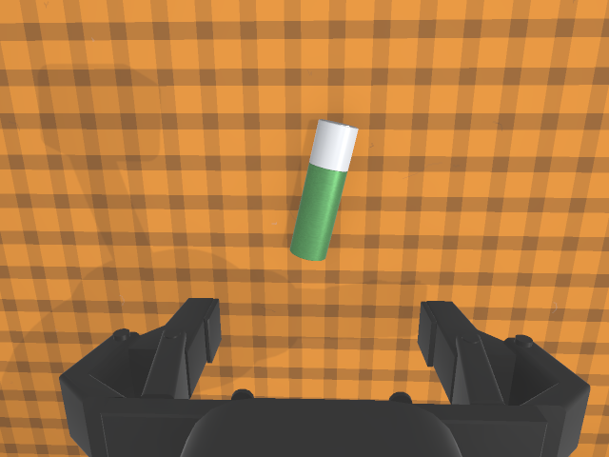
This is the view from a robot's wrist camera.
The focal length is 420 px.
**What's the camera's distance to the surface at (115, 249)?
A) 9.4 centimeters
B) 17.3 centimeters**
B

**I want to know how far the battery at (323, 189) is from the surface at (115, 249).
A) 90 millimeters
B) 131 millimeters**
A

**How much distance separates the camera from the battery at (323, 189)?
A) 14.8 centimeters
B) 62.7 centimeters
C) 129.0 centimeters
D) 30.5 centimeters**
A

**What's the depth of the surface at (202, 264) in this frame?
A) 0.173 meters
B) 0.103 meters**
A

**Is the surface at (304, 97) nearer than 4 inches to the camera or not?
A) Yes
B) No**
B

